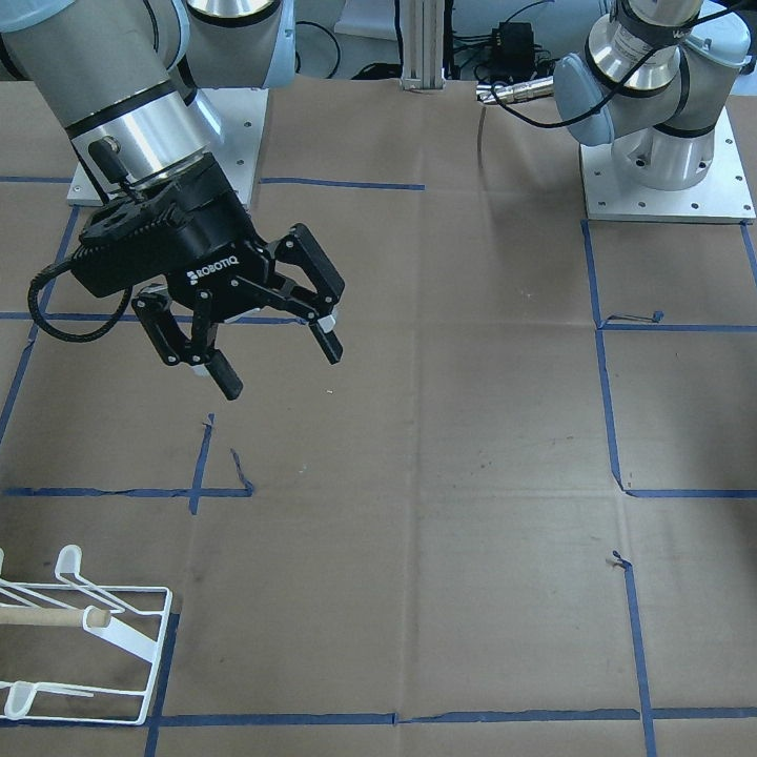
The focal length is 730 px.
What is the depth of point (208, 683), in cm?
74.1
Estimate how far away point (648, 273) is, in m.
1.034
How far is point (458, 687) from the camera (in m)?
0.748
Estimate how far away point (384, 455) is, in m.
0.875
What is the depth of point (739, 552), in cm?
83.7
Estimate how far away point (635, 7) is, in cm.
79.5
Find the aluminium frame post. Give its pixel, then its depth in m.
(423, 20), 1.088 m
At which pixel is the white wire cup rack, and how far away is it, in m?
(64, 648), 0.747 m
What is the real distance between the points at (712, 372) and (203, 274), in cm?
66.4
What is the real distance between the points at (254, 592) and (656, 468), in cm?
48.3
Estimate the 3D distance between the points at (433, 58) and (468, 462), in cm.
66.3
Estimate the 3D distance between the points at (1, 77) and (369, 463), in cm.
51.2
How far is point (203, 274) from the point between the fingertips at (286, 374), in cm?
9.9
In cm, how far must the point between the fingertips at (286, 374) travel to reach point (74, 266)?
17.5
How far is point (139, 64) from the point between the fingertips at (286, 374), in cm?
23.5
